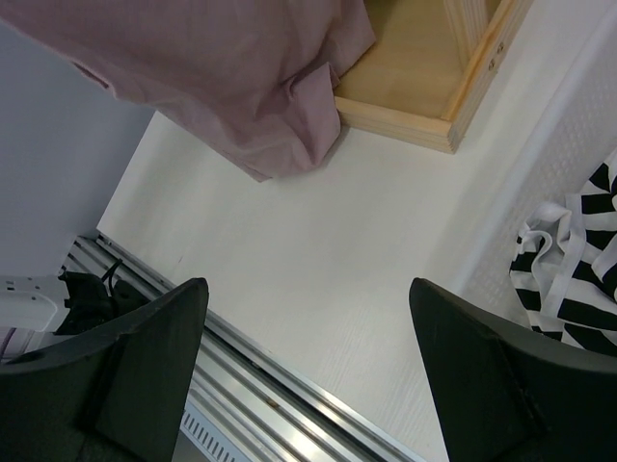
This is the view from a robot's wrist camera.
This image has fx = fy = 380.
- camera to point (156, 121) distance pls
Round it.
- around 31 inches
- Please tell me the depth of point (264, 92) as seen from the camera. Round it.
- around 18 inches
- Find the depth of point (403, 166). Round it.
- around 19 inches
- 10 inches: is point (301, 441) farther than that from the camera? (yes/no)
- yes
- Compute the depth of point (254, 433) in camera coordinates. Round it.
- around 19 inches
- Point (241, 222) vs point (435, 422): is the first one farther from the camera? (yes/no)
- yes
- I'd like to know the distance between point (435, 422) and point (254, 433). Round it.
- around 9 inches
